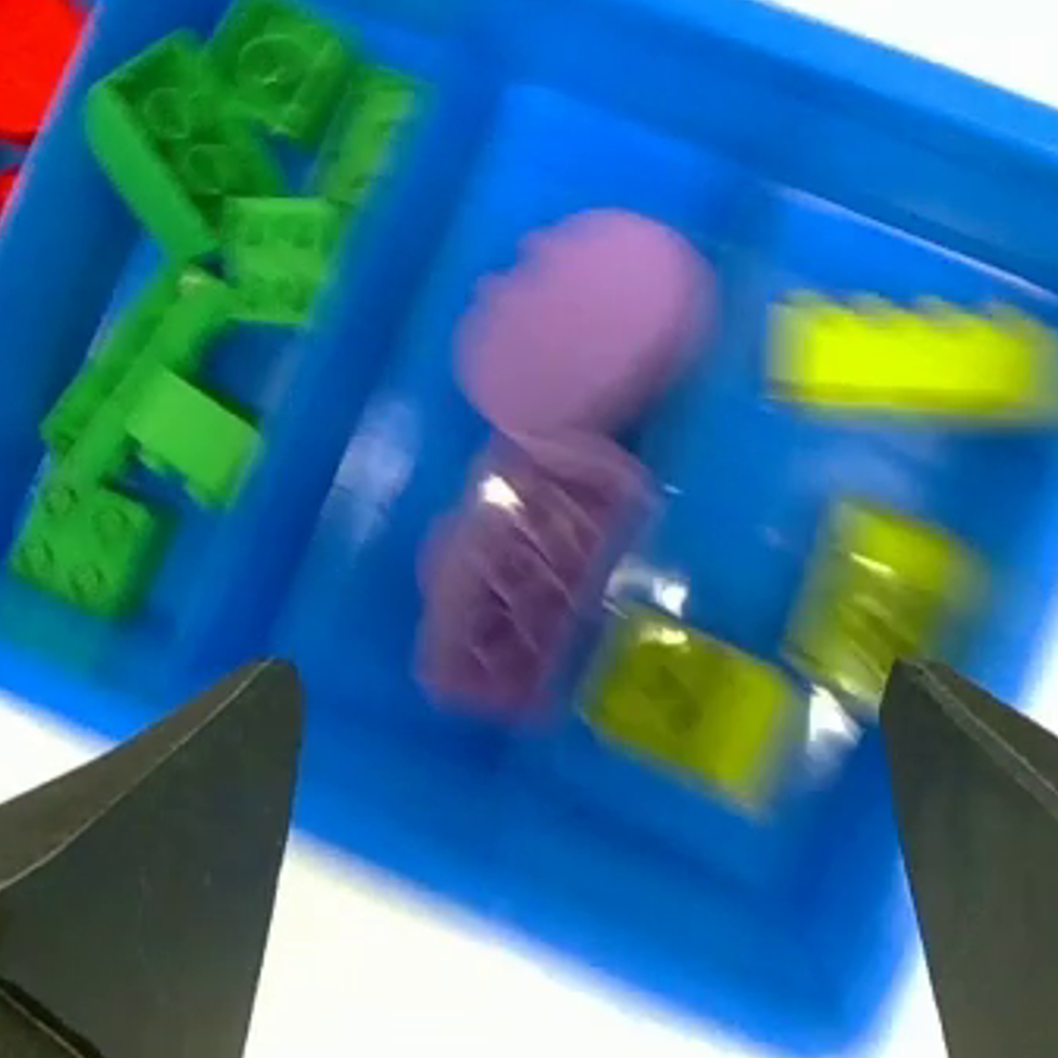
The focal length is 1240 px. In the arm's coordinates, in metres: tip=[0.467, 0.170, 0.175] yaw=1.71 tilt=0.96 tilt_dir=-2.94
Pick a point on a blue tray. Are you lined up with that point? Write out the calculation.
Blue tray: pixel (830, 161)
Going straight down, the gripper lands at: (656, 660)
Offset right in the picture ≈ 0.044 m
Offset up in the picture ≈ 0.122 m
Picture right, in the arm's axes = (cos(yaw), sin(yaw)) = (cos(1.71), sin(1.71)) = (-0.139, 0.990)
Picture up, in the arm's axes = (-sin(yaw), cos(yaw)) = (-0.990, -0.139)
Move = offset right · picture right + offset up · picture up = 0.044 · (-0.139, 0.990) + 0.122 · (-0.990, -0.139) = (-0.127, 0.027) m
Target = tip + move = (0.467, 0.170) + (-0.127, 0.027) = (0.340, 0.197) m
Length of the move = √((-0.127)² + 0.027²) = 0.130 m
Lined up (within 0.02 m)? 0.130 ≥ 0.02, so no
